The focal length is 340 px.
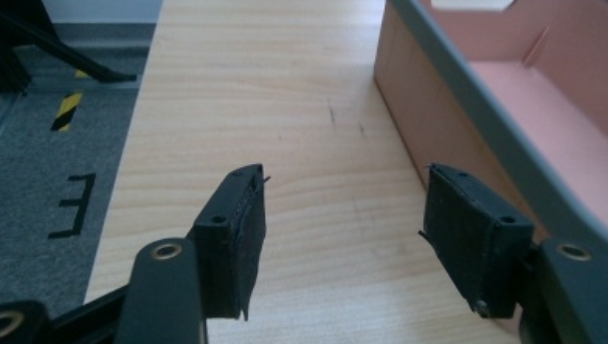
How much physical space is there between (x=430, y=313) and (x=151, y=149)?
0.199 m

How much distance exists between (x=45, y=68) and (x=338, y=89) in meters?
1.364

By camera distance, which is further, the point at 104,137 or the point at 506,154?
the point at 104,137

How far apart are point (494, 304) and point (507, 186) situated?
3.45 inches

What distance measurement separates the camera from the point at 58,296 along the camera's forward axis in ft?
2.384

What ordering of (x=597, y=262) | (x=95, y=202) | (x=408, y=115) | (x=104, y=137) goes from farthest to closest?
(x=104, y=137)
(x=95, y=202)
(x=408, y=115)
(x=597, y=262)

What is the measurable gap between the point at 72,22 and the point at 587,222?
1.573m

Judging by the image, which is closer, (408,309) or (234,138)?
(408,309)

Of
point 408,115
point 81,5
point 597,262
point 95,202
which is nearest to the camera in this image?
point 597,262

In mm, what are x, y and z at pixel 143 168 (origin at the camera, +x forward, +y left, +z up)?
(220, 104, 3)

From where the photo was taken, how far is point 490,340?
0.166 metres

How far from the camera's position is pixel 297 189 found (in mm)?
216

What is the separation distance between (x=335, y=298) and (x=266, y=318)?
0.036m

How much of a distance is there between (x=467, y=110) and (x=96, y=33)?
4.927 ft

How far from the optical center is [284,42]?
333 millimetres

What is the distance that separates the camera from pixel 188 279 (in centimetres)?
6.0

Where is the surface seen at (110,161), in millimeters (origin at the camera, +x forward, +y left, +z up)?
(971, 553, 29)

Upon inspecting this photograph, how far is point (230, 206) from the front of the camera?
7.8cm

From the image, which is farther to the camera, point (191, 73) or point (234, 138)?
point (191, 73)

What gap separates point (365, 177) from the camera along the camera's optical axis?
8.97 inches

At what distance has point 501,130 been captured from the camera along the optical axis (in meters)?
0.138

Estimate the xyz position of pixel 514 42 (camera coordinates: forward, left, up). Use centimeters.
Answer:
(32.0, -20.4, 12.6)

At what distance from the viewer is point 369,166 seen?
0.769 feet
